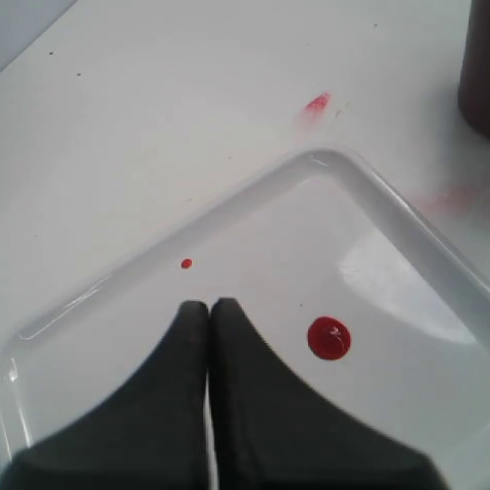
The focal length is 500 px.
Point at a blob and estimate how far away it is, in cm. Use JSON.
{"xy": [329, 339], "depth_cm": 25.9}
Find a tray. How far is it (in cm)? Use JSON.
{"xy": [319, 158], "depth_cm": 31.5}
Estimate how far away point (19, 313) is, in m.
0.33
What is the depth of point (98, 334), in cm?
30.3
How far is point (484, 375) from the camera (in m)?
0.23
